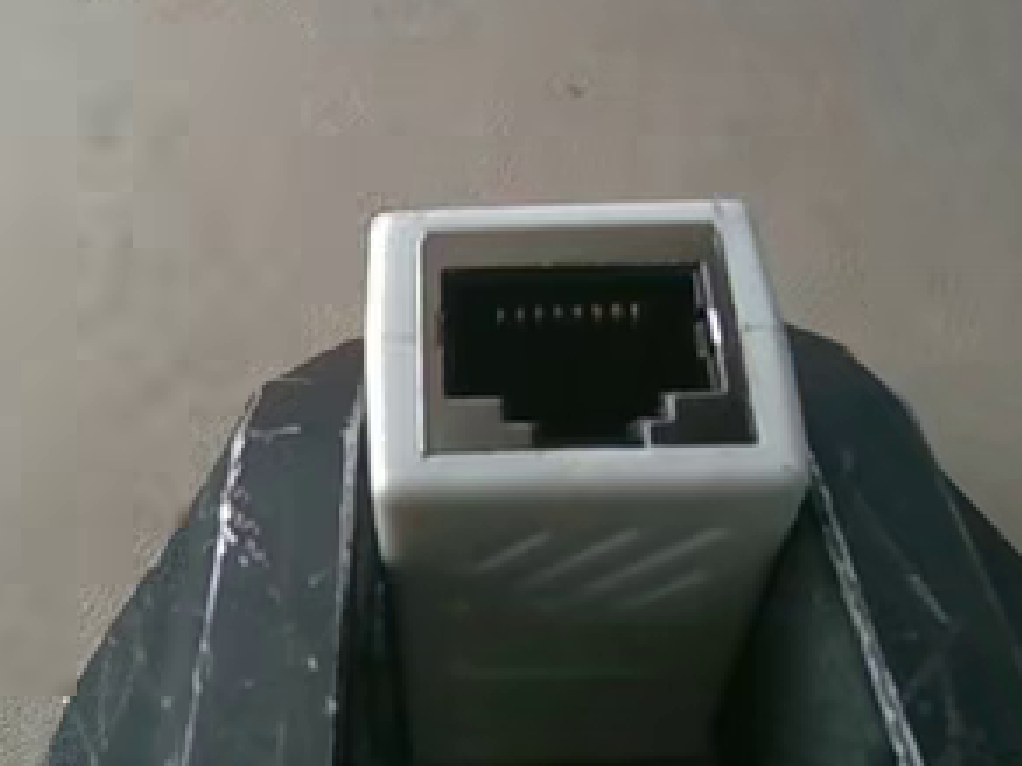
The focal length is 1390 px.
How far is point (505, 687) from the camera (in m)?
0.079
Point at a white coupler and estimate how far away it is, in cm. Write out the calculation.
Location: (582, 463)
Endpoints: (369, 491), (806, 474)
Apparent span = √((806 - 369)² + (491 - 474)²) = 437 px
Real span ≈ 2.1 cm
Depth = focal length × real span / apparent span = 1390 × 2.1 / 437 = 6.7 cm
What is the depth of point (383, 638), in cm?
7.0
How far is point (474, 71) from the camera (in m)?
0.132
